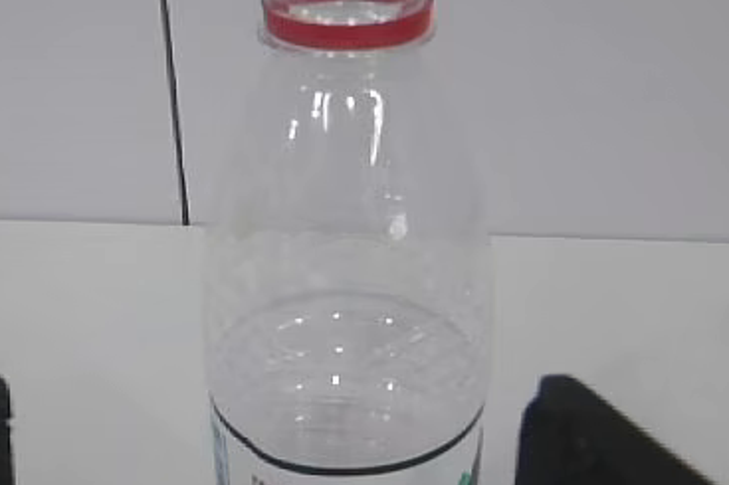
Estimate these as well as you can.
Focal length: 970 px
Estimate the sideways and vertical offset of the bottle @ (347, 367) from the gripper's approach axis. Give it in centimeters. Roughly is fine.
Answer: Right by 2 cm and down by 3 cm.
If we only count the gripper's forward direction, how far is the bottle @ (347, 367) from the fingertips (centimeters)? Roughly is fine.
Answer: 6 cm.
